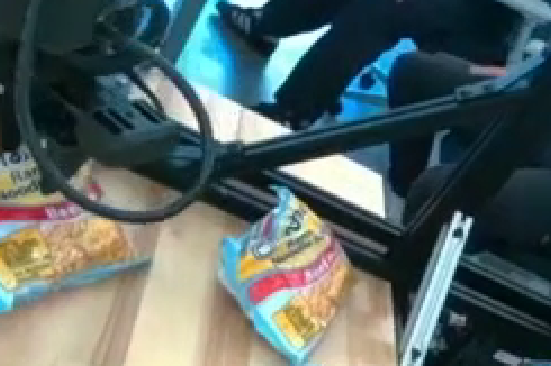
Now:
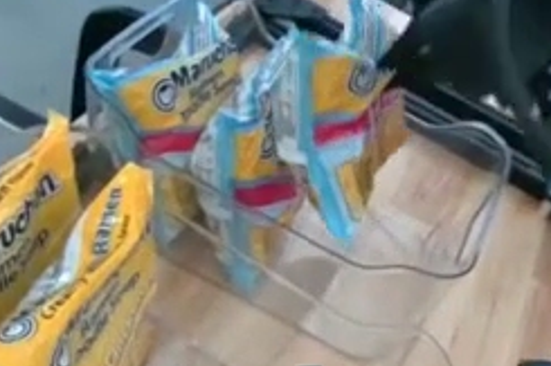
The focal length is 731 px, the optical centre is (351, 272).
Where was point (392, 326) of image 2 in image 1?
out of view
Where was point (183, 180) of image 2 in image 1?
out of view
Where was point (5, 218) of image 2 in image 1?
out of view
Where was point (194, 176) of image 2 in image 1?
out of view
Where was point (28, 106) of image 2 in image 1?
out of view
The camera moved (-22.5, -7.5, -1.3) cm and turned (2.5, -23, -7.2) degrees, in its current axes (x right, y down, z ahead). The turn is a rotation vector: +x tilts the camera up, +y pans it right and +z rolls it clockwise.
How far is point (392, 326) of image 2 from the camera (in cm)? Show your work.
In image 1: out of view, so can't triangulate
Depth by eye ≈ 52.0 cm
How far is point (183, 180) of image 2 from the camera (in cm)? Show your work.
In image 1: out of view, so can't triangulate
Depth by eye ≈ 46.4 cm
